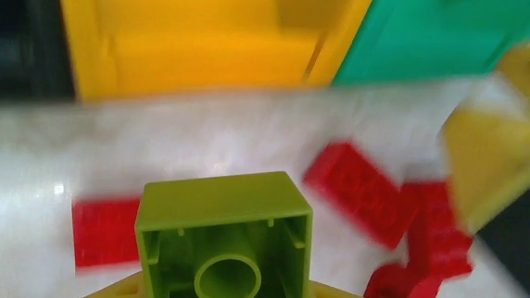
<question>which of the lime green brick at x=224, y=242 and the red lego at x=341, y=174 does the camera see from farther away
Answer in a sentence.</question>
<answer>Of the lime green brick at x=224, y=242 and the red lego at x=341, y=174, the more distant from the viewpoint is the red lego.</answer>
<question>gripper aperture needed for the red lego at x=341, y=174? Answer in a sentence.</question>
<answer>The true width of the red lego at x=341, y=174 is 3.1 cm.</answer>
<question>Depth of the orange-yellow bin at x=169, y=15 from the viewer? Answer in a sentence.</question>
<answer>The orange-yellow bin at x=169, y=15 lies at roughly 18.7 cm from the camera.</answer>
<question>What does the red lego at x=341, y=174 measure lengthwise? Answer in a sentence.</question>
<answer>Based on the photo, the length of the red lego at x=341, y=174 is estimated at 6.6 cm.</answer>
